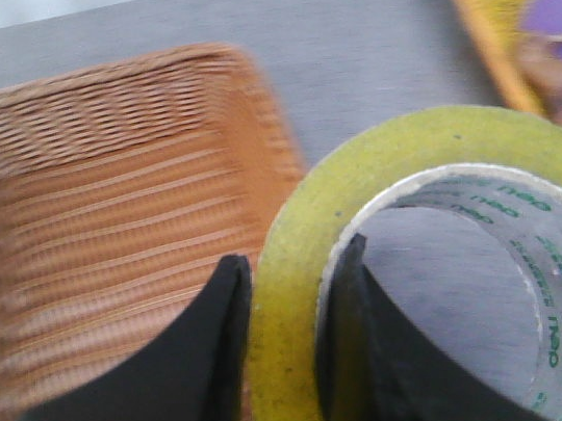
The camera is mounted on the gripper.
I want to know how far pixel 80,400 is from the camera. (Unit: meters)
Roughly 0.064 m.

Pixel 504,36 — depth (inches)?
Roughly 17.6 in.

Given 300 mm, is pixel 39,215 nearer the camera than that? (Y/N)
N.

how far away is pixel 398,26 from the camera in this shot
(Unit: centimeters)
Roughly 48.9 cm.

